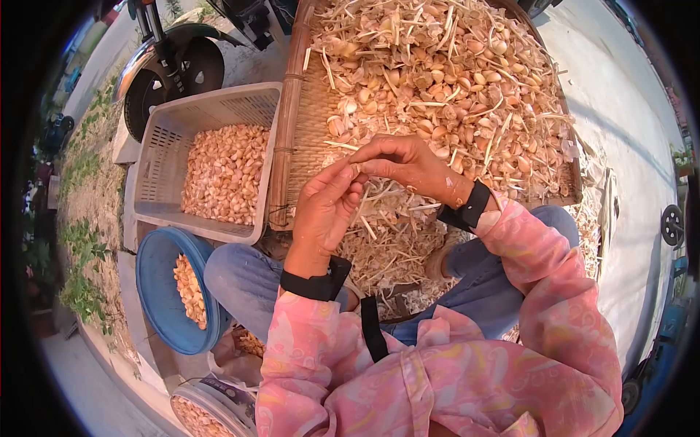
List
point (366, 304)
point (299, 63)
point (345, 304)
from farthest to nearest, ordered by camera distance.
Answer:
1. point (345, 304)
2. point (366, 304)
3. point (299, 63)

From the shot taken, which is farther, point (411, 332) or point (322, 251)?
point (411, 332)

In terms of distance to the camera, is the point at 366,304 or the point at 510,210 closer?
the point at 510,210

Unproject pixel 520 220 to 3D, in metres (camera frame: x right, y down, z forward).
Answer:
(0.191, -0.005, 0.225)

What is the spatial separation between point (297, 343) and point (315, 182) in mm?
207

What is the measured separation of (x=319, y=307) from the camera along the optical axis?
0.865ft

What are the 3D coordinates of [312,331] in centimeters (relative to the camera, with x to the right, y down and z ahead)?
(-6.7, 13.7, 25.9)

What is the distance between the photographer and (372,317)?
39.4 centimetres

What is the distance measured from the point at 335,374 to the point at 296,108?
462mm

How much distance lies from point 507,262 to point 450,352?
0.512 feet

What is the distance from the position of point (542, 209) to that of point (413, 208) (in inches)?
9.27

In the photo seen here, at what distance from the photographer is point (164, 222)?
0.431 m

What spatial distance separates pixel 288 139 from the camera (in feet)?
1.111

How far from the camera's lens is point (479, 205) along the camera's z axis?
0.240m

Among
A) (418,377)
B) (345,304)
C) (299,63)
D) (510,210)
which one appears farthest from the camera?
(345,304)

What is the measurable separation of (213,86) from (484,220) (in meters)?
1.054

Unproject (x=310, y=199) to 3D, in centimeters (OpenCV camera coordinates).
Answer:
(-6.2, -2.9, 25.3)

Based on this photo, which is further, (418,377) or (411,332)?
(411,332)

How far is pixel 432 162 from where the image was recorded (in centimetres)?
24.0

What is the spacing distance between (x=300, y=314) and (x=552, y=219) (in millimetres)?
390

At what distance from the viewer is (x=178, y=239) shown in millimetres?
359

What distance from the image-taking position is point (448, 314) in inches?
13.30

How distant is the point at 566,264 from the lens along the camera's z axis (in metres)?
0.183
